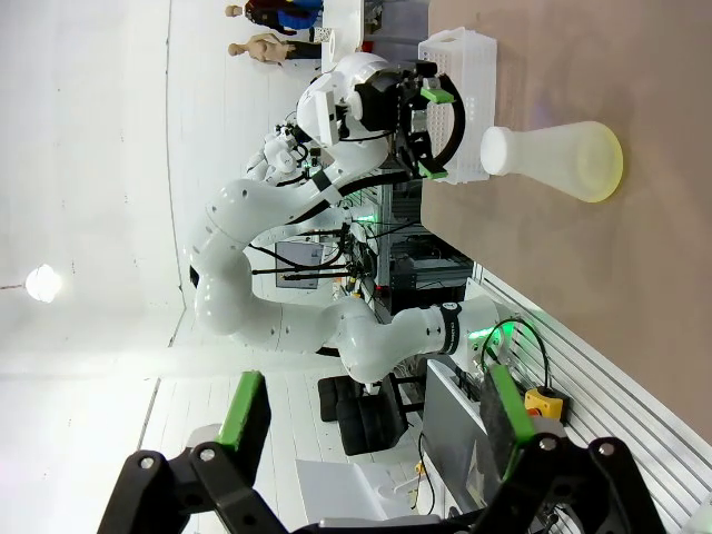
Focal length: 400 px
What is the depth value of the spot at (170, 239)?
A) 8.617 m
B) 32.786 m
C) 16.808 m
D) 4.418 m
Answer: D
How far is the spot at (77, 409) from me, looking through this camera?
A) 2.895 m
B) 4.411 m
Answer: A
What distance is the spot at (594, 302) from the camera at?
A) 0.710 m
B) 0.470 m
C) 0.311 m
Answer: B
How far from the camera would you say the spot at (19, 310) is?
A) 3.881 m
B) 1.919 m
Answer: A
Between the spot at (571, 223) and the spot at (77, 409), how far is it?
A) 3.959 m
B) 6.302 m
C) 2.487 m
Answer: A
